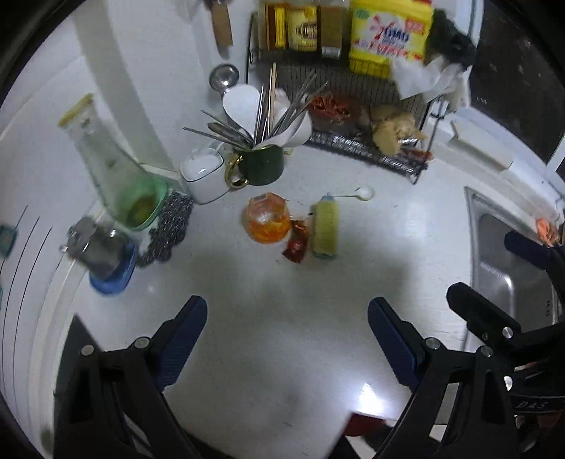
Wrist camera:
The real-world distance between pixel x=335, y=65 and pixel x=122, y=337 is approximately 51.9 cm.
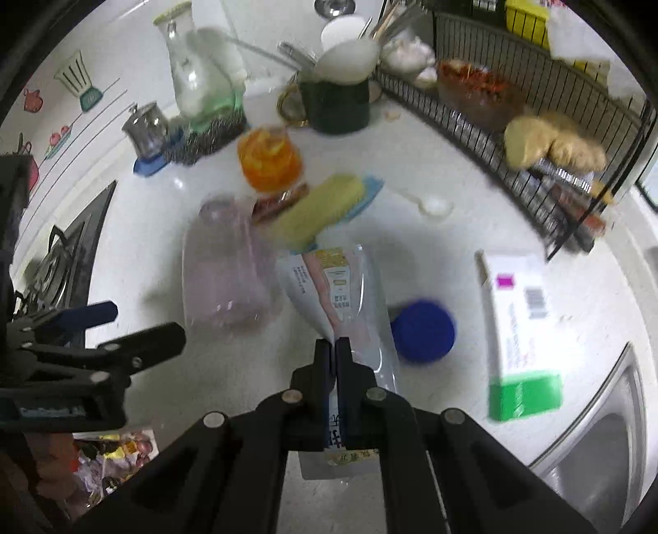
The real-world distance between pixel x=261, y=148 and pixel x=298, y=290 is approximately 18.0 cm.
